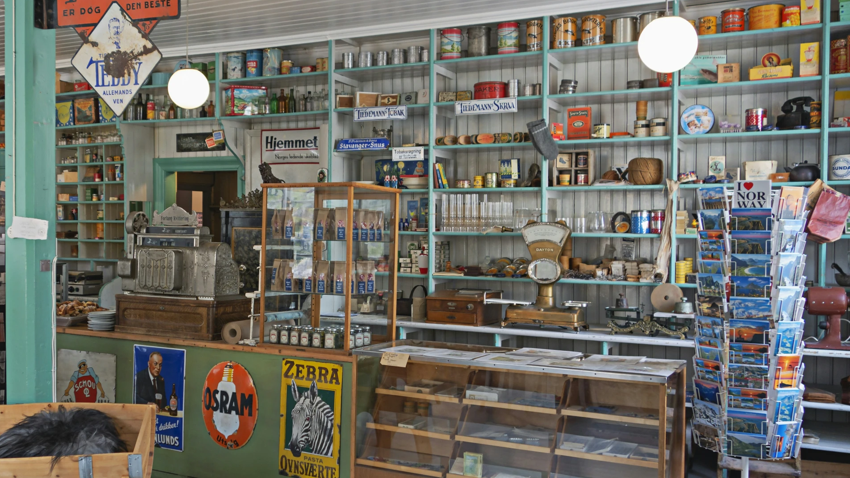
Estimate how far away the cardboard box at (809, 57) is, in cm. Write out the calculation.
Endpoints: (809, 42), (809, 76)
True size ≈ 24.2 cm
Size in the image = 76 - 42 = 34 px
Focal length ≈ 770 px
Distance from the camera = focal length × true size / size in the image = 770 × 24.2 / 34 = 548.1 cm
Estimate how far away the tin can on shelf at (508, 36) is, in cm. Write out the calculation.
Endpoints: (508, 22), (508, 53)
True size ≈ 25.7 cm
Size in the image = 53 - 22 = 31 px
Distance from the camera = focal length × true size / size in the image = 770 × 25.7 / 31 = 638.4 cm
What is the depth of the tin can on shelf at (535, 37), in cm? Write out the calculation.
Endpoints: (534, 19), (533, 51)
True size ≈ 26.2 cm
Size in the image = √((534 - 533)² + (51 - 19)²) = 32 px
Distance from the camera = focal length × true size / size in the image = 770 × 26.2 / 32 = 630.4 cm
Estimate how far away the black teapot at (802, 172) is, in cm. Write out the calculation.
Endpoints: (785, 170), (820, 170)
True size ≈ 24.3 cm
Size in the image = 820 - 785 = 35 px
Distance from the camera = focal length × true size / size in the image = 770 × 24.3 / 35 = 534.6 cm
